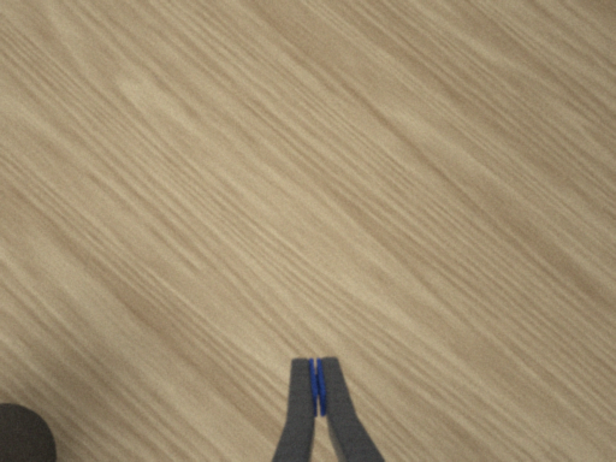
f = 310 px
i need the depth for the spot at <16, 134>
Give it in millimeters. 231mm
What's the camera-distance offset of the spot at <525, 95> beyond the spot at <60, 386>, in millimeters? 45mm
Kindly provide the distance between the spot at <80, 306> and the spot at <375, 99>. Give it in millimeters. 267mm
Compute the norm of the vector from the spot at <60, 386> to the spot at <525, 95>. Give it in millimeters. 409mm
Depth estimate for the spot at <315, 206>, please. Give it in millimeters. 236mm
